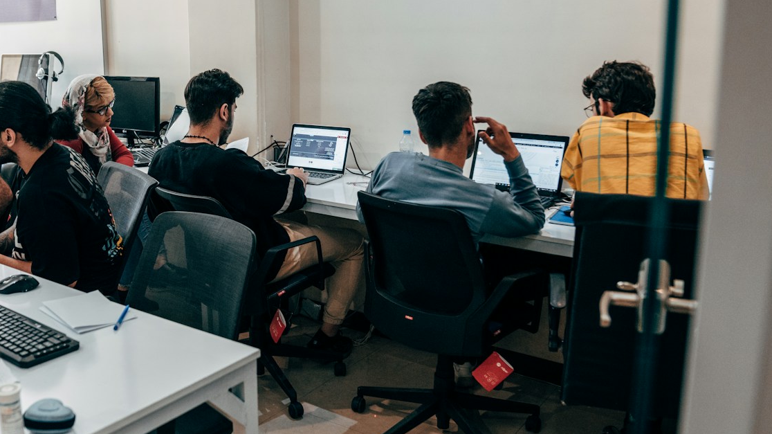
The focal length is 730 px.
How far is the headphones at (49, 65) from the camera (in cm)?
477.0
